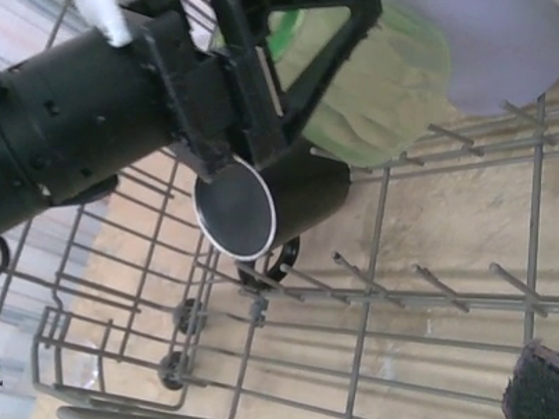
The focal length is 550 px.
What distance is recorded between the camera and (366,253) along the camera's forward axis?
0.44 m

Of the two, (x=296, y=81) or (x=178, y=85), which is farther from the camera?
(x=296, y=81)

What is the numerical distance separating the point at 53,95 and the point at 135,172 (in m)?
0.62

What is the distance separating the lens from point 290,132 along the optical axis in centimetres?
21.2

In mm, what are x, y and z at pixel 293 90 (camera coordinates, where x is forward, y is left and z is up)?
(216, -5, 47)

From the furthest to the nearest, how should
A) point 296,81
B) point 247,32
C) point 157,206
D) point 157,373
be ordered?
point 157,206 → point 157,373 → point 296,81 → point 247,32

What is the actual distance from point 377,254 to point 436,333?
0.08 metres

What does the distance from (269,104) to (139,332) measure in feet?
1.51

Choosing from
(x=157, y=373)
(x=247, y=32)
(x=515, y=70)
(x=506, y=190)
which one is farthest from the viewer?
(x=157, y=373)

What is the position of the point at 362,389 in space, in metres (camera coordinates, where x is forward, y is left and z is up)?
(0.400, -0.059, -0.128)

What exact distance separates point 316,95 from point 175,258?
1.478ft

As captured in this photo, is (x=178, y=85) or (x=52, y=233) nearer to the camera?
(x=178, y=85)

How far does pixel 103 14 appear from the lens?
0.19m

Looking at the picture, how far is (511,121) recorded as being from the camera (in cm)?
39.8

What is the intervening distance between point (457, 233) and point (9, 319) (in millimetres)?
665

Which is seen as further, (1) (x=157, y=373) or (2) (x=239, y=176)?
(1) (x=157, y=373)

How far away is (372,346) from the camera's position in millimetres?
407

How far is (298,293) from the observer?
44.9 centimetres

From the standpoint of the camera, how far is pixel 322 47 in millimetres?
222

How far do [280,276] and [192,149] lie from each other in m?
0.28

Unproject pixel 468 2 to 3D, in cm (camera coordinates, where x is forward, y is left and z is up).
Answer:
(27.8, -9.5, 10.5)

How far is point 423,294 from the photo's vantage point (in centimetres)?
38.8

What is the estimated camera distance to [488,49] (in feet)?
1.00
